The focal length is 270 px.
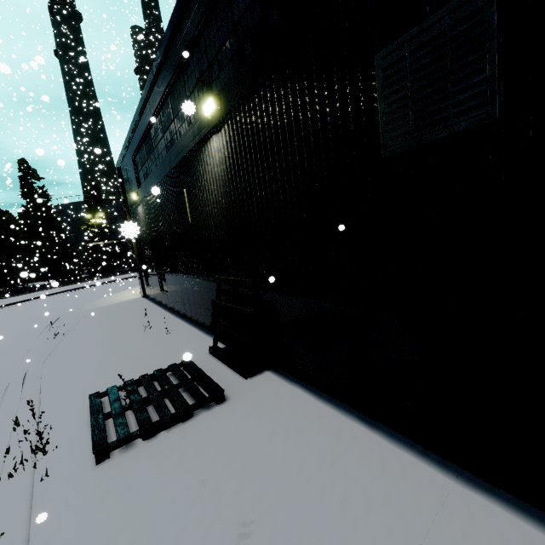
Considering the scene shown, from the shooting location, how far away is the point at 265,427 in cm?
397

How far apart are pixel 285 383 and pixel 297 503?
2.28m

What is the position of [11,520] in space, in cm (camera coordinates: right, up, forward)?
(-285, -271, 297)

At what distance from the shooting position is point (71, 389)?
5.96 m

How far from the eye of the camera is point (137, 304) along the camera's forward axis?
14.7 meters

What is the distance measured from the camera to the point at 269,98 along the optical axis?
4277 mm

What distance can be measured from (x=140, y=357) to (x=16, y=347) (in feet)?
24.1

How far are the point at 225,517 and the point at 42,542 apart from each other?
1868mm

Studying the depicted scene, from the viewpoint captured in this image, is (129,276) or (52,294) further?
(129,276)

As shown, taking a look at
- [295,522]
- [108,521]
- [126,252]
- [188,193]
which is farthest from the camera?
[126,252]

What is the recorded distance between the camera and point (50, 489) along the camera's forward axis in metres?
3.38

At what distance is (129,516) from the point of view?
289 cm

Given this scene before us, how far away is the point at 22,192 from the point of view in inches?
1677

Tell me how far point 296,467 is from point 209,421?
64.0 inches

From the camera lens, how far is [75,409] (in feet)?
16.9

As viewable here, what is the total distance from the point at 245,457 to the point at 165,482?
3.18 ft

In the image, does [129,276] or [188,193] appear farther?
[129,276]

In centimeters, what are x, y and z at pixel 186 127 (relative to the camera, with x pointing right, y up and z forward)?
(-237, 397, 746)

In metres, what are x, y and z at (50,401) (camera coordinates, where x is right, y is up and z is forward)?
(-4.53, -2.64, 5.57)

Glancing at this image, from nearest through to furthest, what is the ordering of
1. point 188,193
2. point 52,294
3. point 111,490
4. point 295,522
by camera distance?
point 295,522 < point 111,490 < point 188,193 < point 52,294

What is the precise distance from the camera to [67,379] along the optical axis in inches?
257

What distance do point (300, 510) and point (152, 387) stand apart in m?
3.52

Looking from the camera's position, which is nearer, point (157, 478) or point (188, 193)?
point (157, 478)
